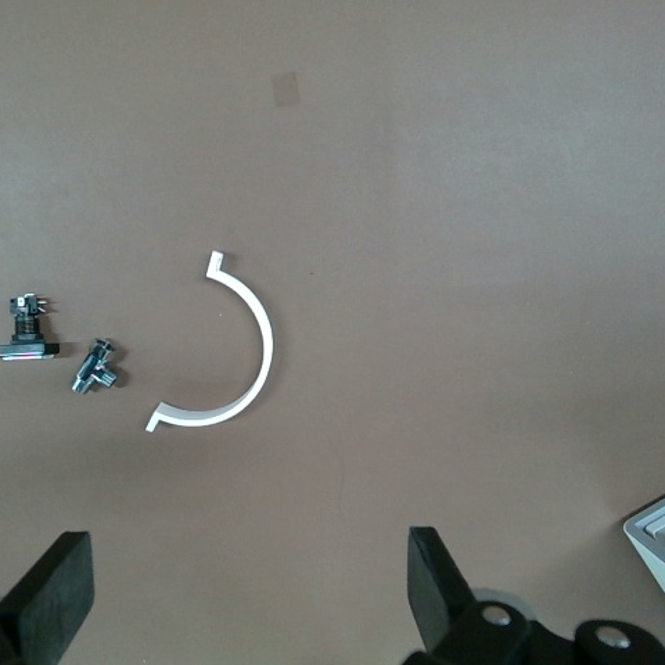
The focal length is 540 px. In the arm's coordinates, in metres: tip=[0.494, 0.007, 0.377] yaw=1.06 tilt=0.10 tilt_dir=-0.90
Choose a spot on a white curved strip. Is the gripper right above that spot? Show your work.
White curved strip: at (169, 414)
Where the gripper would land: (290, 331)
Gap right in the image ≈ -0.126 m
Gap up in the image ≈ -0.082 m
Image right, in the arm's axes = (cos(yaw), sin(yaw)) = (cos(1.06), sin(1.06)) = (0.489, 0.872)
Image up, in the arm's axes = (-sin(yaw), cos(yaw)) = (-0.872, 0.489)
Move = gap right × image right + gap up × image up = -0.126 × (0.489, 0.872) + (-0.082) × (-0.872, 0.489) = (0.010, -0.150) m
Goal = tip + move = (0.494, 0.007) + (0.010, -0.150) = (0.504, -0.143) m
Distance to move = √(0.010² + (-0.150)²) = 0.150 m
Lined up (within 0.02 m)? 0.150 ≥ 0.02, so no
